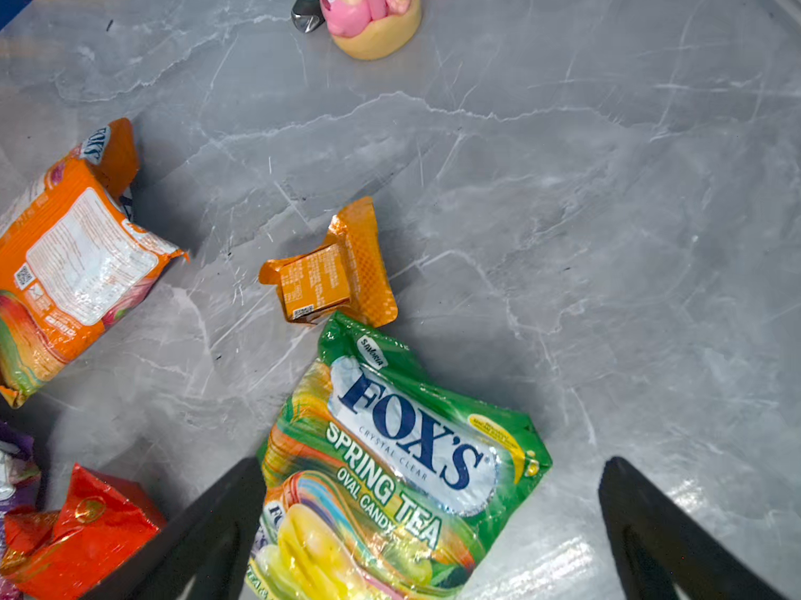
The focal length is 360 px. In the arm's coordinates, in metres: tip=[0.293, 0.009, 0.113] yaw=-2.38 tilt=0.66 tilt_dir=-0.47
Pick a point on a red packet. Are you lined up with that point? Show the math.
Red packet: at (70, 545)
Where the gripper would land if lowered straight down: (466, 414)
Offset right in the image ≈ -0.215 m
Offset up in the image ≈ -0.071 m
Image right, in the arm's axes = (cos(yaw), sin(yaw)) = (cos(-2.38), sin(-2.38)) = (-0.724, -0.690)
Image up, in the arm's axes = (-sin(yaw), cos(yaw)) = (0.690, -0.724)
Move = offset right · image right + offset up · image up = -0.215 · (-0.724, -0.690) + (-0.071) · (0.690, -0.724) = (0.107, 0.200) m
Goal = tip + move = (0.293, 0.009) + (0.107, 0.200) = (0.400, 0.209) m
Distance to move = √(0.107² + 0.200²) = 0.227 m
Lined up (within 0.02 m)? 0.227 ≥ 0.02, so no
